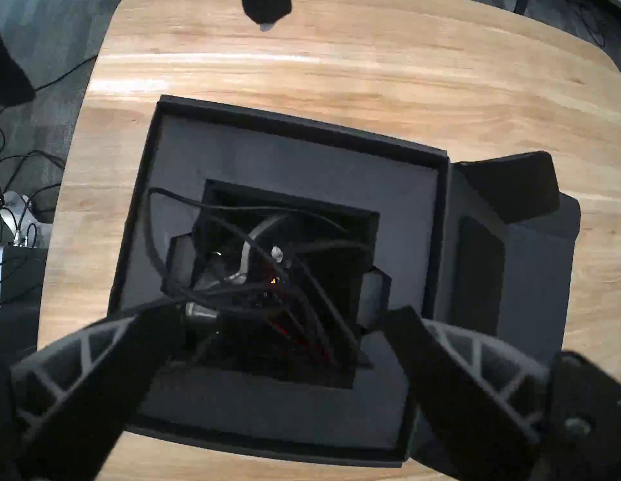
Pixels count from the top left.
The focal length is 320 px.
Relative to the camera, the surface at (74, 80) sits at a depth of 101 cm.
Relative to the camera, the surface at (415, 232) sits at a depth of 23 cm.
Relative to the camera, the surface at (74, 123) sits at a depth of 101 cm.
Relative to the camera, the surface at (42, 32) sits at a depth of 99 cm.
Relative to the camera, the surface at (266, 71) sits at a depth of 37 cm.
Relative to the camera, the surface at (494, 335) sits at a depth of 35 cm.
